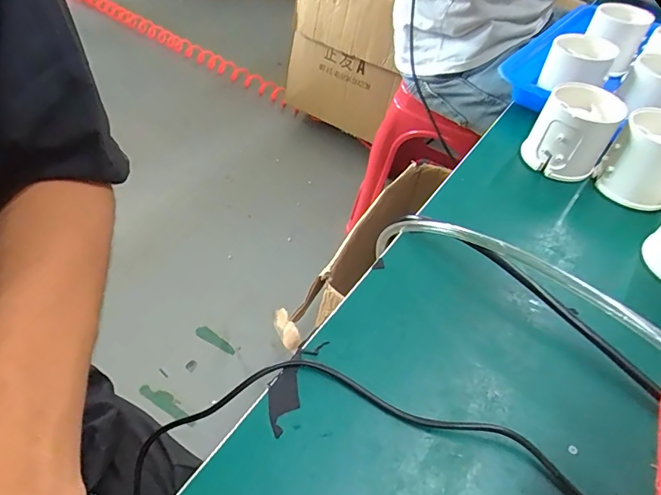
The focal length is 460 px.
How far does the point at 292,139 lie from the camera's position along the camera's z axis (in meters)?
1.651

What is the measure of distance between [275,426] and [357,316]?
2.90 inches

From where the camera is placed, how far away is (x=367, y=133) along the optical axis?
4.964 ft

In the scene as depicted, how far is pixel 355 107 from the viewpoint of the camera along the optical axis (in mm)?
1494

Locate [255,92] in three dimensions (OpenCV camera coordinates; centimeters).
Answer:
(-28.9, -59.8, 175.8)

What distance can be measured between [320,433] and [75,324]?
134 millimetres

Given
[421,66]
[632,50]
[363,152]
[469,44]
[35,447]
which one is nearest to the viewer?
[35,447]

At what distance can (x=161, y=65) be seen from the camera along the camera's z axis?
181.3 centimetres

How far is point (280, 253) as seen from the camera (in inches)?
49.90

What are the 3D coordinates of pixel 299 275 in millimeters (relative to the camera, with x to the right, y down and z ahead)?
(-81, 73, 1202)

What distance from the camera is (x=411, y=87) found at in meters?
0.984

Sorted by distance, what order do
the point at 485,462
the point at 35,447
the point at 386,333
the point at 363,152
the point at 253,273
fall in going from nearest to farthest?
the point at 35,447, the point at 485,462, the point at 386,333, the point at 253,273, the point at 363,152

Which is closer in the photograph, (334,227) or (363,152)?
(334,227)

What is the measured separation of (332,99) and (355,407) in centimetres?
140.4

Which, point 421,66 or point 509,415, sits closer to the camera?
point 509,415

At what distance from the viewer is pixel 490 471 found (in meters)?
0.204

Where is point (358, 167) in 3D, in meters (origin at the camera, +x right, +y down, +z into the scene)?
(0.091, -0.256, 1.468)

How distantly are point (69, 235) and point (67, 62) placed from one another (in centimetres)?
9.5

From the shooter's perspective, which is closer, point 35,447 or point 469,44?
point 35,447

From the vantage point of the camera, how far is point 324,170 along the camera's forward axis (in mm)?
1532

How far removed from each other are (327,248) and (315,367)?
103.0 centimetres

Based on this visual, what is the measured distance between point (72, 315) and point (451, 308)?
0.672ft

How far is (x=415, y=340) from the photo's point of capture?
248mm
